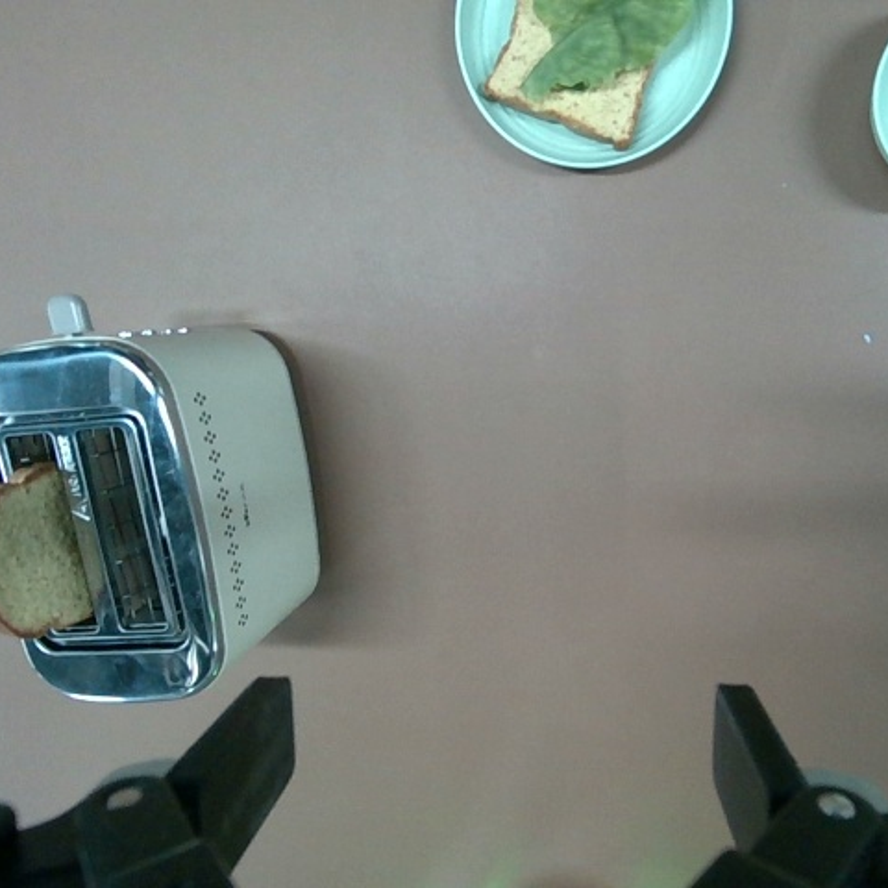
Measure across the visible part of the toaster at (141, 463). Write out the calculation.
Real size: about 24.9 cm
Edge pixels: (113, 335), (192, 693)
Apparent size = sqrt((192 - 113)^2 + (693 - 335)^2) = 367 px
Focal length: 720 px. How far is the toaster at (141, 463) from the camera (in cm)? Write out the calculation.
Distance from the camera = focal length * real size / apparent size = 720 * 24.9 / 367 = 48.9 cm
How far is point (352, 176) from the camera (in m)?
0.577
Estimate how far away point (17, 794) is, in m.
0.748
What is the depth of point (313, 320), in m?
0.605
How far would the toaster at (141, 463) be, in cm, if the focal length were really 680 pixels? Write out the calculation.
Distance from the camera = focal length * real size / apparent size = 680 * 24.9 / 367 = 46.1 cm
